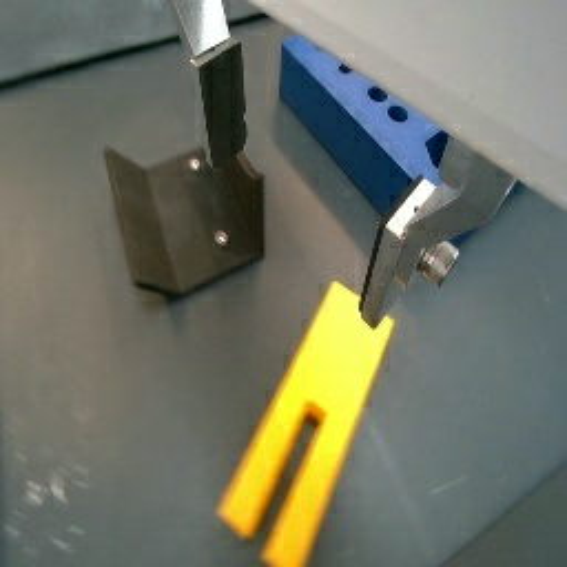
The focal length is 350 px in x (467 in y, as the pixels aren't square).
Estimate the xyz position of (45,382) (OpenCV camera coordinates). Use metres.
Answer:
(-0.173, 0.055, 0.256)

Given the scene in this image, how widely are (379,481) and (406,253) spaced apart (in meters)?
0.165

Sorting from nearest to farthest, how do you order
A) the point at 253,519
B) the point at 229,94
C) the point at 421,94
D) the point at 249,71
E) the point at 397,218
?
the point at 421,94, the point at 397,218, the point at 229,94, the point at 253,519, the point at 249,71

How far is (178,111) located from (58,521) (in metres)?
0.310

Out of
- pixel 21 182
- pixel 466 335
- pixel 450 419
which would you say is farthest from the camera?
pixel 21 182

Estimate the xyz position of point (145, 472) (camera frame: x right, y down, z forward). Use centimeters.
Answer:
(-8.9, 9.6, 23.2)

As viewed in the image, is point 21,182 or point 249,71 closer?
point 21,182

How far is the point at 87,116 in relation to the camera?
38.0 centimetres

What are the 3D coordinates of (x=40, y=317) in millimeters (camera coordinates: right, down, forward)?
(-191, 21, 277)

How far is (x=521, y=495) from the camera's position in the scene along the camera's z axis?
0.231m

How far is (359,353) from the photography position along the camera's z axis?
0.250 metres

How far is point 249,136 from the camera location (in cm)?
37.3

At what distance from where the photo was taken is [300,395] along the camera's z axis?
236 mm

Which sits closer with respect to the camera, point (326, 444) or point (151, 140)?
point (326, 444)

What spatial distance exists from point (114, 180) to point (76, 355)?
0.367 ft

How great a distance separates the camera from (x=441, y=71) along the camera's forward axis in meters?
0.063

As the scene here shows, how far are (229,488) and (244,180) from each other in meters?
0.169

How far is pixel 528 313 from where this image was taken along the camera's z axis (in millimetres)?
290

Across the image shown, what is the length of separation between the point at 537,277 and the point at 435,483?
0.179 metres

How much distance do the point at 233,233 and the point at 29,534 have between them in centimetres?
21.3

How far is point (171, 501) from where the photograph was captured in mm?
225

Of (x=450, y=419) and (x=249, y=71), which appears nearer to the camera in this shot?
(x=450, y=419)

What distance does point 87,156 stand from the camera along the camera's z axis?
0.355 metres
